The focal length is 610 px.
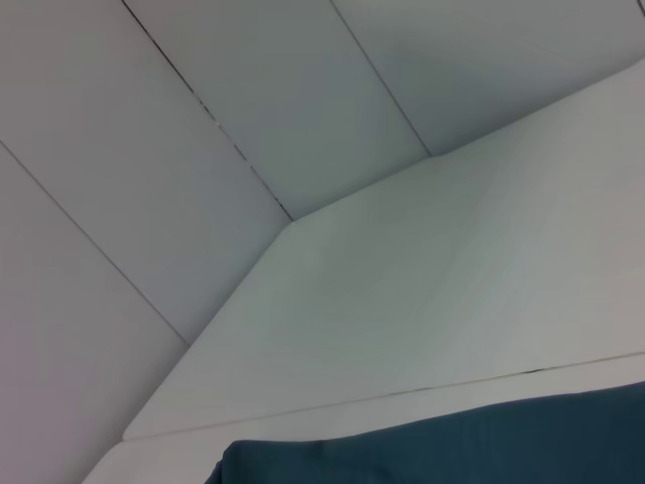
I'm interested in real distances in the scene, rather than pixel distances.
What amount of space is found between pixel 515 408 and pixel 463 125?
0.636 metres

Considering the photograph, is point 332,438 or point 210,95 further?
point 210,95

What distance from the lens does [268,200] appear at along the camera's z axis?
4.300 ft

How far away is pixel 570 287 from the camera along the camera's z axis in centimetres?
54.4

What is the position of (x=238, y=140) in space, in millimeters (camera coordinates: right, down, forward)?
(-185, -215, 1258)

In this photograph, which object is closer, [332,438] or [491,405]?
[491,405]

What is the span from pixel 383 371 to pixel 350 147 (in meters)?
0.603

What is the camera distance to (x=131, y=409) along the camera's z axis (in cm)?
102.6

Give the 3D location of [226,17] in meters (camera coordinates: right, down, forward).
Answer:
(-0.179, -0.399, 1.080)

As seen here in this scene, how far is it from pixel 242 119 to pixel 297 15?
10.49 inches

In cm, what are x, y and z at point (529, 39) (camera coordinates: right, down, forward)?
(28.8, -29.3, 88.0)

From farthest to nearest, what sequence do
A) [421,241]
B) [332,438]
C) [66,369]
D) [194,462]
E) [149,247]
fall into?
[149,247]
[66,369]
[421,241]
[194,462]
[332,438]

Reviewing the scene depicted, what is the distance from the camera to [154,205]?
1.126 m

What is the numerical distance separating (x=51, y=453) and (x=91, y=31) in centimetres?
71.0

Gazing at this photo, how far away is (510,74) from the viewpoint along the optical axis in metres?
0.922

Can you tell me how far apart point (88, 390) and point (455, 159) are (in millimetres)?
697

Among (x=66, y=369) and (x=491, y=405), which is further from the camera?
(x=66, y=369)

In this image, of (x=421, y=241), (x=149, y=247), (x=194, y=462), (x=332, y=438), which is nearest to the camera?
(x=332, y=438)

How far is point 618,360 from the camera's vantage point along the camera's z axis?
0.443 meters

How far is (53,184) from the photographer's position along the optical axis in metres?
1.003

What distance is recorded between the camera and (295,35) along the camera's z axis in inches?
41.01

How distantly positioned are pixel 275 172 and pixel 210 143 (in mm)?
144

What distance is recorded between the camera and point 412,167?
3.602 ft
